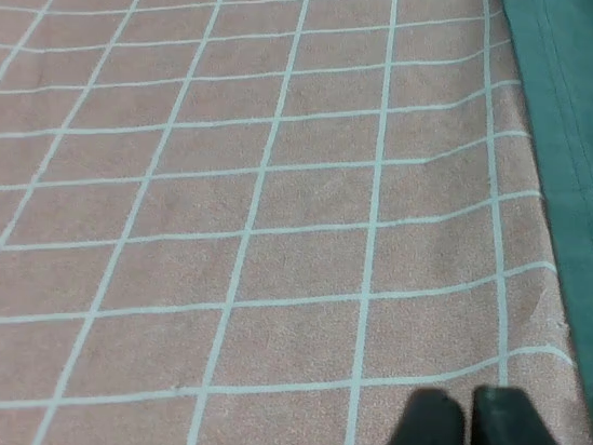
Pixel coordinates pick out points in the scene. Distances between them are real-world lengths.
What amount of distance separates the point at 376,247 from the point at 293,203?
0.047 m

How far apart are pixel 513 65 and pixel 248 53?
0.136 metres

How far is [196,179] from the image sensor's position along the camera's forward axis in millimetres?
415

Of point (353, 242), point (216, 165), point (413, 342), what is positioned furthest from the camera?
point (216, 165)

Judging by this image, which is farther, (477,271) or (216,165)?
(216,165)

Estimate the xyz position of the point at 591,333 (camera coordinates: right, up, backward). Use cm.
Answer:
(9.3, -3.5, -30.0)

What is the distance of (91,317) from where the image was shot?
0.359 m

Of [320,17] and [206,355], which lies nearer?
[206,355]

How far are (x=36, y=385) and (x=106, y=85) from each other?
0.194 meters

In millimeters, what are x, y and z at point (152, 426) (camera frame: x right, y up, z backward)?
(-44, -63, -314)

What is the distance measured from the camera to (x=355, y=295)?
341 millimetres

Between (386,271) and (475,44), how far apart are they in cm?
16.4

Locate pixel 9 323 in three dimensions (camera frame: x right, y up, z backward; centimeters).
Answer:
(-9.9, -3.5, -36.4)

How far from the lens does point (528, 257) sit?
0.326 metres

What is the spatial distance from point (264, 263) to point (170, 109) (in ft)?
0.416

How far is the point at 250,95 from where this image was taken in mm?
461

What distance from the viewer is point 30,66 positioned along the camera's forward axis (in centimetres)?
51.7

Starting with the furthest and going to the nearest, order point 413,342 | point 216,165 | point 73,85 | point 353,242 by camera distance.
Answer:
point 73,85, point 216,165, point 353,242, point 413,342

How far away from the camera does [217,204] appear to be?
0.398 meters

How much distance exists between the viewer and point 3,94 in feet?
1.630

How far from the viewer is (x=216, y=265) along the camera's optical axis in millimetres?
368
